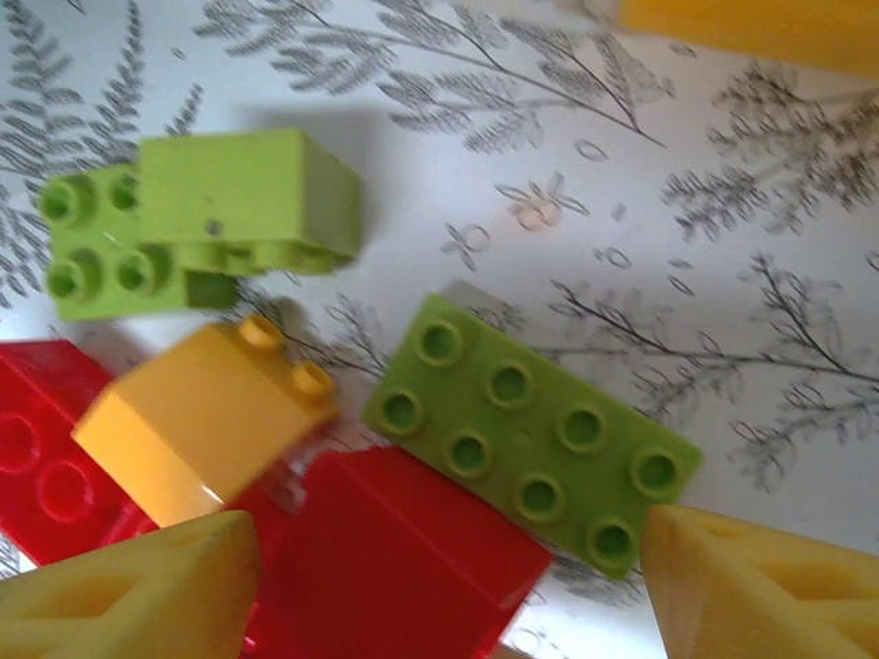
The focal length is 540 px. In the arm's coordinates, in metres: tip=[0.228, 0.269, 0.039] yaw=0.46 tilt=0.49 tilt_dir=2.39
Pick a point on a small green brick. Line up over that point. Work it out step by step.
Small green brick: pixel (249, 202)
Going straight down, the gripper lands at: (450, 533)
Gap right in the picture ≈ -0.033 m
Gap up in the picture ≈ 0.058 m
Picture right, in the arm's axes = (cos(yaw), sin(yaw)) = (cos(0.46), sin(0.46)) = (0.896, 0.444)
Picture up, in the arm's axes = (-sin(yaw), cos(yaw)) = (-0.444, 0.896)
Move = gap right × picture right + gap up × picture up = -0.033 × (0.896, 0.444) + 0.058 × (-0.444, 0.896) = (-0.055, 0.037) m
New position = tip + move = (0.228, 0.269) + (-0.055, 0.037) = (0.173, 0.306) m
Length of the move = √((-0.055)² + 0.037²) = 0.066 m
Lined up before moving (within 0.02 m)? 0.066 ≥ 0.02, so no
